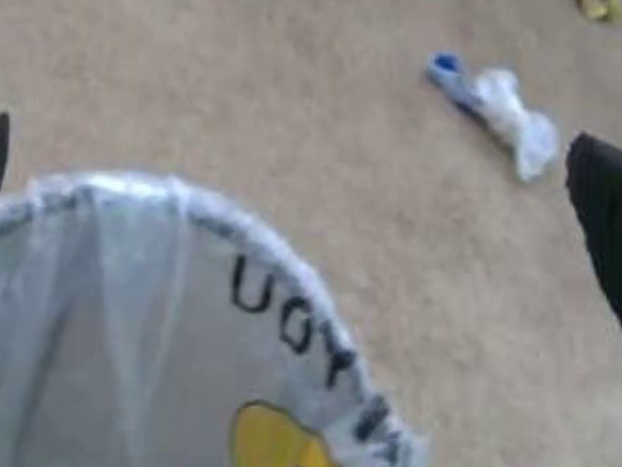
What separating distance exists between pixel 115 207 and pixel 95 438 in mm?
142

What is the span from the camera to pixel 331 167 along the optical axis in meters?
0.786

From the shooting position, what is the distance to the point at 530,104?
42.52 inches

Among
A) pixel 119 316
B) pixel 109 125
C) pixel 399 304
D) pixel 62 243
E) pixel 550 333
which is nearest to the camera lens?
pixel 62 243

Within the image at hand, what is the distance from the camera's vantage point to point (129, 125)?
659mm

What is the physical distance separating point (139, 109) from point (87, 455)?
0.319 m

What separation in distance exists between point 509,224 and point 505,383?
191 mm

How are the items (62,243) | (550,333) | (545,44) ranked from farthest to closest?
(545,44) → (550,333) → (62,243)

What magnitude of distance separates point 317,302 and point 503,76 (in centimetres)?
67.9

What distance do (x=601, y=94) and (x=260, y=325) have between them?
102.3cm

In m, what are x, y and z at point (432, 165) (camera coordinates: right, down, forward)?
(0.152, -0.067, 0.883)

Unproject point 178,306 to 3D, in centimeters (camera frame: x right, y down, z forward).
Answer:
(-7.5, 3.0, 37.6)

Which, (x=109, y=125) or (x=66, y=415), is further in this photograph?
(x=109, y=125)

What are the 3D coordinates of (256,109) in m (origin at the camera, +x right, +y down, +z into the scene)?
(-0.063, -0.106, 0.762)

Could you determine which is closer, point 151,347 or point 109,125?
point 151,347

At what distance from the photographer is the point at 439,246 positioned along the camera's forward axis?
2.708 ft

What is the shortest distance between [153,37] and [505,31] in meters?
0.647

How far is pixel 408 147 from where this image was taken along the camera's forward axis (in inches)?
34.44

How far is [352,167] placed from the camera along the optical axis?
0.805m

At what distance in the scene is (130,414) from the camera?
16.20 inches

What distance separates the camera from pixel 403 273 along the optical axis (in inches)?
30.53

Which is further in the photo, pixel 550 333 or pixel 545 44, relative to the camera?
pixel 545 44

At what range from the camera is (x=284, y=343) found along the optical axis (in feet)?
1.207
